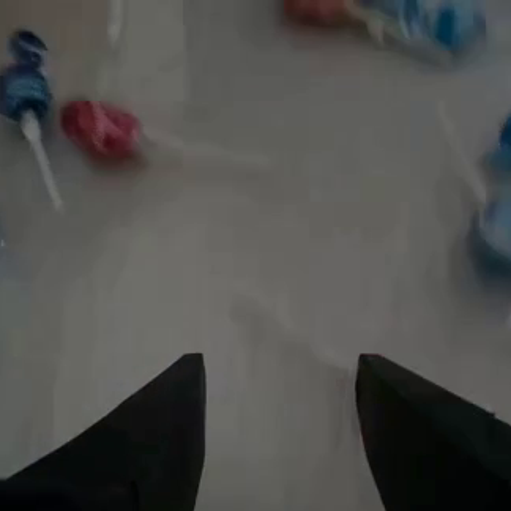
Input: Report the horizontal and vertical correction that brings the gripper in line with the red lollipop at pixel (101,126).
Options: 6.0 cm to the right and 4.5 cm down | 6.0 cm to the left and 4.5 cm down | 6.0 cm to the left and 4.5 cm up | 6.0 cm to the right and 4.5 cm up
Output: 6.0 cm to the left and 4.5 cm up
Input: How much does the wrist need to advance for the fingertips to be even with the red lollipop at pixel (101,126)?
Options: 9.9 cm | 20.2 cm | 14.1 cm
Output: 9.9 cm
